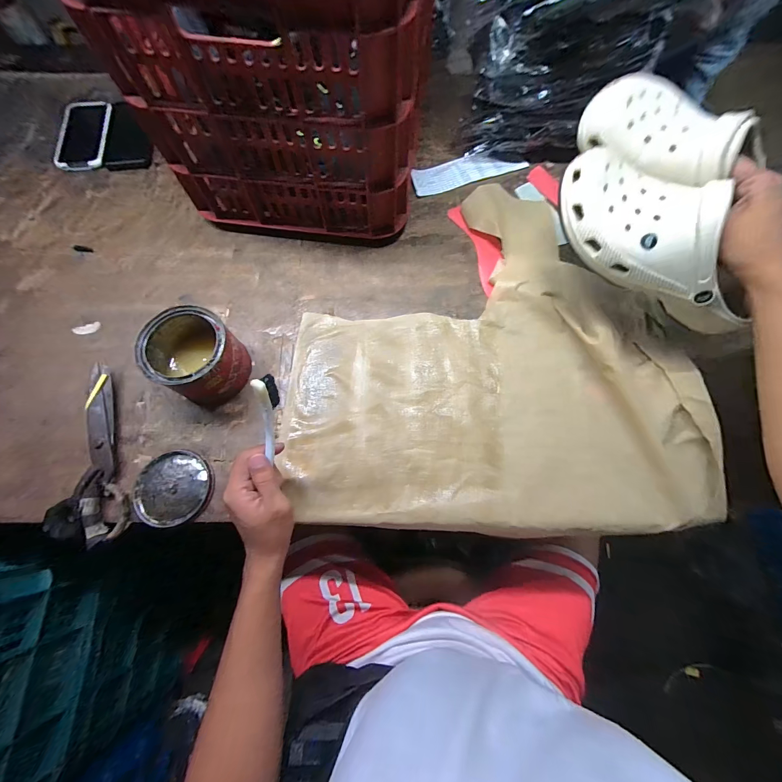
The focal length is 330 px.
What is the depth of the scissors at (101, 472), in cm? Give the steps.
Edge pixels: (109, 369), (53, 540)
Actual size parallel to the image plane ~ 23.8 cm
Size in pixels = sqrt((109 - 53)**2 + (540 - 369)**2) = 180 px
Distance from the camera = focal length * actual size / size in pixels = 330 * 23.8 / 180 = 43.6 cm
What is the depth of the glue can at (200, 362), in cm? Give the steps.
Edge pixels: (142, 328), (248, 382)
Actual size parallel to the image plane ~ 15.9 cm
Size in pixels = sqrt((248 - 142)**2 + (382 - 328)**2) = 119 px
Distance from the camera = focal length * actual size / size in pixels = 330 * 15.9 / 119 = 44.1 cm
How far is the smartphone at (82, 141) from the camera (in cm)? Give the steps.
Edge pixels: (88, 101), (76, 172)
Actual size parallel to the image plane ~ 12.8 cm
Size in pixels = sqrt((88 - 76)**2 + (172 - 101)**2) = 72 px
Distance from the camera = focal length * actual size / size in pixels = 330 * 12.8 / 72 = 58.7 cm
